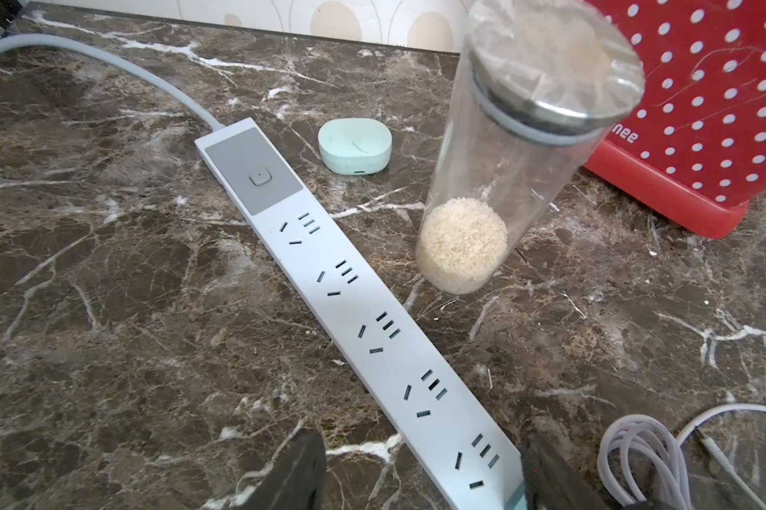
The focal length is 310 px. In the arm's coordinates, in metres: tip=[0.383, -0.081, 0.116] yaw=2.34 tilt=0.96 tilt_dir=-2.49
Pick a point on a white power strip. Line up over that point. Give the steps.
White power strip: at (460, 446)
Where the gripper would land: (393, 449)
Offset right in the picture ≈ 0.035 m
Offset up in the picture ≈ 0.001 m
Picture right, in the arm's axes = (cos(yaw), sin(yaw)) = (cos(2.34), sin(2.34)) = (-0.696, 0.718)
Picture up, in the arm's axes = (-sin(yaw), cos(yaw)) = (-0.718, -0.696)
Move = offset right × picture right + offset up × picture up = 0.035 × (-0.696, 0.718) + 0.001 × (-0.718, -0.696) = (-0.025, 0.024) m
Goal = tip + move = (0.383, -0.081) + (-0.025, 0.024) = (0.358, -0.057) m
Length of the move = √((-0.025)² + 0.024²) = 0.035 m
Lined up before moving (within 0.02 m)? 0.035 ≥ 0.02, so no
